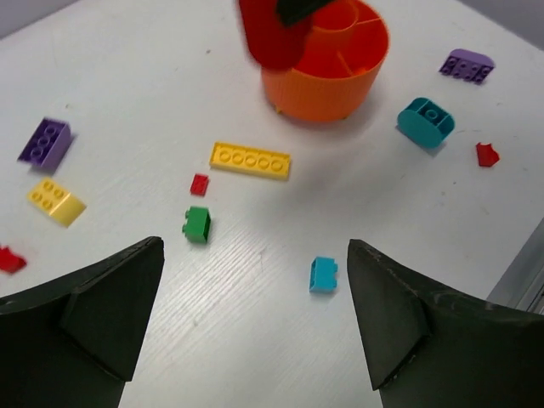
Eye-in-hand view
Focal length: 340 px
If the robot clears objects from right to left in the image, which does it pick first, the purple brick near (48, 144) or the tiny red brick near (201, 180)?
The tiny red brick
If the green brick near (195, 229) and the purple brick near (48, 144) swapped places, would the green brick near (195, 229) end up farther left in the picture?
Yes
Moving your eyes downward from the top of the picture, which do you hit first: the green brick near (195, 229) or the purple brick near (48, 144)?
The purple brick
